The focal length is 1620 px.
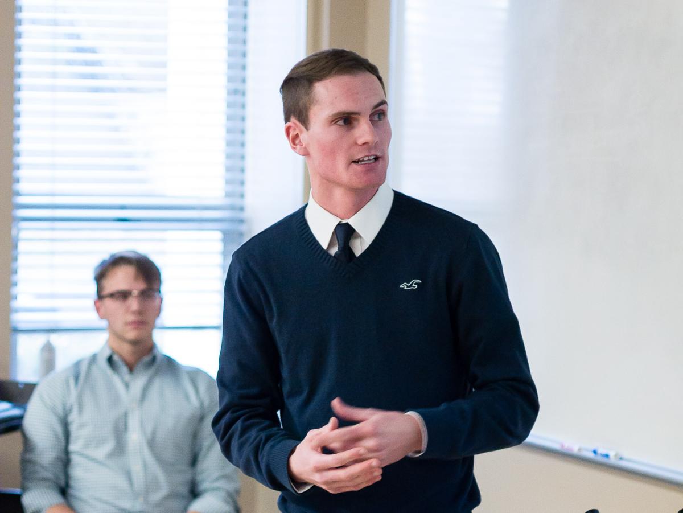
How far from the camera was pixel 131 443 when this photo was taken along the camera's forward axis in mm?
5168

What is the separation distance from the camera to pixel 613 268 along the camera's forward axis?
4633mm

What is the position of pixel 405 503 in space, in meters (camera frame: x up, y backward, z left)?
(-0.42, -2.75, -0.11)

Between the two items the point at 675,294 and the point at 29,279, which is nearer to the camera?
the point at 675,294

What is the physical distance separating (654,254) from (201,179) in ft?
9.56

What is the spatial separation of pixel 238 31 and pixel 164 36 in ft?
1.20

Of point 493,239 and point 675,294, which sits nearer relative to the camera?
point 675,294

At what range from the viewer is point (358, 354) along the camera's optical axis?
9.13 ft

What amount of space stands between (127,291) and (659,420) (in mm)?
1830

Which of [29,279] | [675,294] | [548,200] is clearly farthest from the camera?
[29,279]

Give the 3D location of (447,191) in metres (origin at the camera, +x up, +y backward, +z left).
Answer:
(0.24, -5.89, -0.39)

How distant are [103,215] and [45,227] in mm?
263

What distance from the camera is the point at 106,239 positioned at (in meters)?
6.65

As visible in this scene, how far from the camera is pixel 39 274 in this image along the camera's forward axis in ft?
21.2

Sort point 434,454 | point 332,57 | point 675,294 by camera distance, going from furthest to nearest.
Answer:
point 675,294 > point 332,57 > point 434,454

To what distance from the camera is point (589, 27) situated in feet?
15.7

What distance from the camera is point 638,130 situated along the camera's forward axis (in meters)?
4.48

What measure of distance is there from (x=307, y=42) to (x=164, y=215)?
0.95 metres

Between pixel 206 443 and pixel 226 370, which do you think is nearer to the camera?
pixel 226 370

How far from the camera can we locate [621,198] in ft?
15.0

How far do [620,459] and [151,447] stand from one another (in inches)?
59.2

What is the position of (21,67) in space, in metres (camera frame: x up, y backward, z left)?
(0.75, -6.43, 1.27)

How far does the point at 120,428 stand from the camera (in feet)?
17.0
